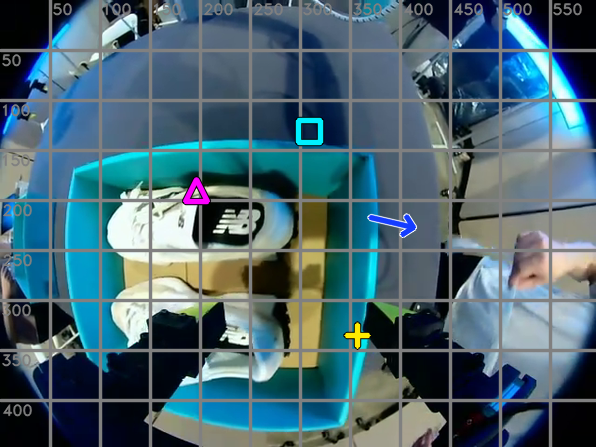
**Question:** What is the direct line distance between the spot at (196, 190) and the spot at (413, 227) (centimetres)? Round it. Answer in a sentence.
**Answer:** Going straight from the spot at (196, 190) to the spot at (413, 227) covers 34 cm.

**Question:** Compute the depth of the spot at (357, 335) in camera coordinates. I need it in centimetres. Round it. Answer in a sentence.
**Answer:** Seen from the camera, the spot at (357, 335) lies at a depth of 15 cm.

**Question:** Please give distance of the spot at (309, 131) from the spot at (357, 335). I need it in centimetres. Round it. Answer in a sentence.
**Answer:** The spot at (309, 131) and the spot at (357, 335) sit about 29 cm from each other.

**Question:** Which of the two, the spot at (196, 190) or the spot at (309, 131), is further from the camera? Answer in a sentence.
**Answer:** For the spot at (196, 190) versus the spot at (309, 131), the deeper object is the spot at (309, 131).

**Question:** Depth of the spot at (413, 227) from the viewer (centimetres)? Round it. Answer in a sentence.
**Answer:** Looking through the camera, the spot at (413, 227) is about 31 cm away.

